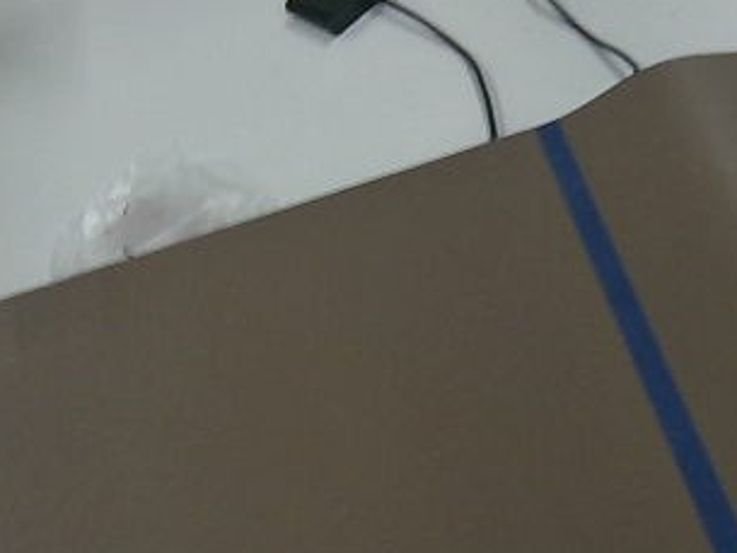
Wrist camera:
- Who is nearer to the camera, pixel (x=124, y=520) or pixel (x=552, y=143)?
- pixel (x=124, y=520)
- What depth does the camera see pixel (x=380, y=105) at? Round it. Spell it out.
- sixty-six centimetres
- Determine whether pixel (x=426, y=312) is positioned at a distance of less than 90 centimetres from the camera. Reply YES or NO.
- YES
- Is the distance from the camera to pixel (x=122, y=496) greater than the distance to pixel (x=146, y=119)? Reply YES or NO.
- NO
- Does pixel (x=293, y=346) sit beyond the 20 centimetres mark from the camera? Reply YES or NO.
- YES
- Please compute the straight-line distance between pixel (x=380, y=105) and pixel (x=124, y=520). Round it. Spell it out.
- thirty-two centimetres
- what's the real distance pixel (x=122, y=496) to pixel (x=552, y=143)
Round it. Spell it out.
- twenty-three centimetres
